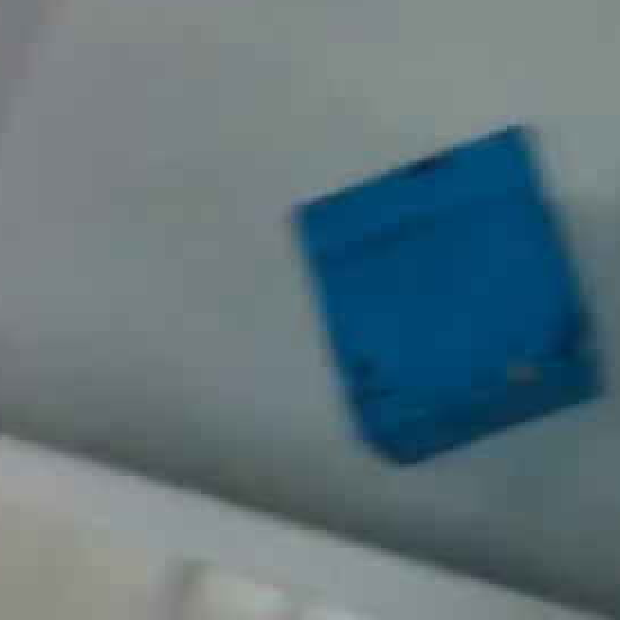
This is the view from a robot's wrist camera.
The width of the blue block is 0.051 meters.
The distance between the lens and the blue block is 0.275 meters.
